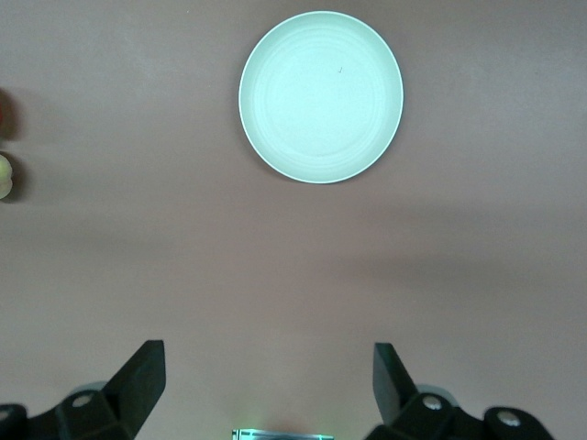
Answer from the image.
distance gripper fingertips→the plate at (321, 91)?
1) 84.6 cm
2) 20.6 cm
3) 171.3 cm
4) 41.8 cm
4
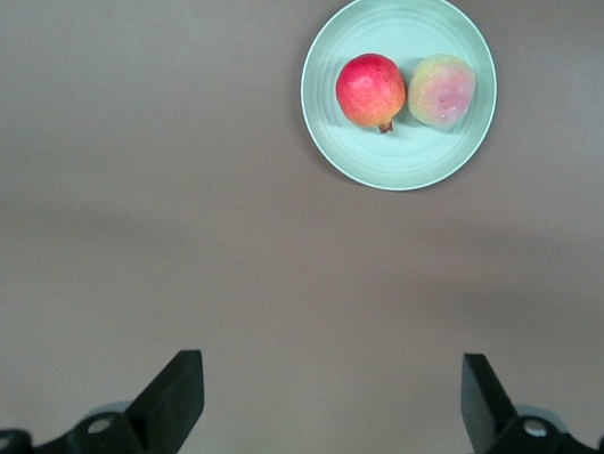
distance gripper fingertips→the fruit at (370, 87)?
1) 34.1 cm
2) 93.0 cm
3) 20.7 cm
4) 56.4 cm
1
